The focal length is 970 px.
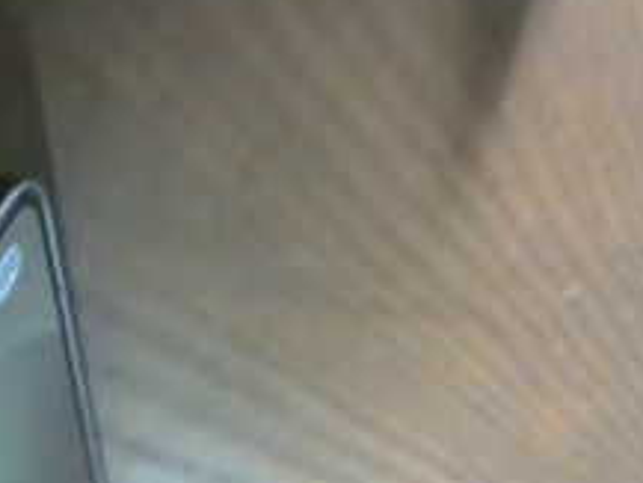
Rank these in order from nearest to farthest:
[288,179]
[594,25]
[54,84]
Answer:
[54,84] < [288,179] < [594,25]

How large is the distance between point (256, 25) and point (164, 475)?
0.06 metres

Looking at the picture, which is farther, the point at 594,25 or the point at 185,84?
the point at 594,25

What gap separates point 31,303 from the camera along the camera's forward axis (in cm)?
8.8

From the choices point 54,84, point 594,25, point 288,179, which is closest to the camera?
point 54,84

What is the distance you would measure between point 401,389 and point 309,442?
18 mm

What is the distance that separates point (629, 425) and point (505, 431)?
65 mm

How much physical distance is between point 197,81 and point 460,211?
55 millimetres

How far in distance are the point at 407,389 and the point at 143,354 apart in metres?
0.06

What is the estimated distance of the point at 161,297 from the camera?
10.4 cm

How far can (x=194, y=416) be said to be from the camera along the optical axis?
120 millimetres

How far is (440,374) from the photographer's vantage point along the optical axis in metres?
0.16

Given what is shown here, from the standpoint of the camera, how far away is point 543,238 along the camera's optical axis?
0.16 m

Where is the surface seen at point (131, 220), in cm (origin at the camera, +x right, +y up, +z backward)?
(-1.9, 0.2, -9.5)

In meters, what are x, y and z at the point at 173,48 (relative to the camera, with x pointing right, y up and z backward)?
(-0.014, 0.017, -0.087)

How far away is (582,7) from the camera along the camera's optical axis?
0.417 ft

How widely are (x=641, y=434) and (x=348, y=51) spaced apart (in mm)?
183

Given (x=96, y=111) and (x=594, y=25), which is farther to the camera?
(x=594, y=25)

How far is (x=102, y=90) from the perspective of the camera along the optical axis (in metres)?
0.08

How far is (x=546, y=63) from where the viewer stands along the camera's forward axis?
12.8 centimetres

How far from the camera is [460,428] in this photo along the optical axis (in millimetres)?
177

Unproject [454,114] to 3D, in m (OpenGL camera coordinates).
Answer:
(0.016, 0.016, -0.121)
